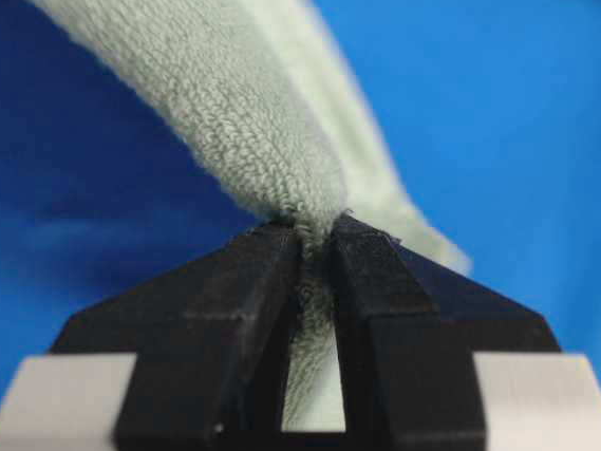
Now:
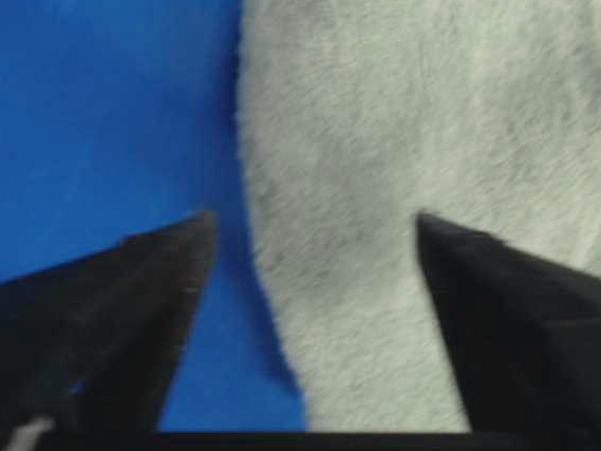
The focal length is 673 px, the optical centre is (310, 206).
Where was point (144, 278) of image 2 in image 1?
on the gripper
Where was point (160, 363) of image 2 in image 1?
on the gripper
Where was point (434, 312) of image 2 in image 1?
on the gripper
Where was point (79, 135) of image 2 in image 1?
out of view
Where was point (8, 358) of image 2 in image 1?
on the gripper
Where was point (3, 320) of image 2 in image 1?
on the gripper
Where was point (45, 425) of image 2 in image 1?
on the gripper
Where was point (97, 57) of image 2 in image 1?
out of view
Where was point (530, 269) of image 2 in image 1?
on the gripper
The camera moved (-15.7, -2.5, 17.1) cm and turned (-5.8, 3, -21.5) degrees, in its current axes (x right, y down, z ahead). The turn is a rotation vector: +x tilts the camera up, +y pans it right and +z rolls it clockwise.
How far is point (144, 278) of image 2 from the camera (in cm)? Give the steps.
Same point in image 1: it moves with the camera, so can't triangulate
Depth by eye ≈ 11.6 cm
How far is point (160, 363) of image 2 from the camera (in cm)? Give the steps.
Same point in image 1: it moves with the camera, so can't triangulate
Depth by eye ≈ 13.1 cm
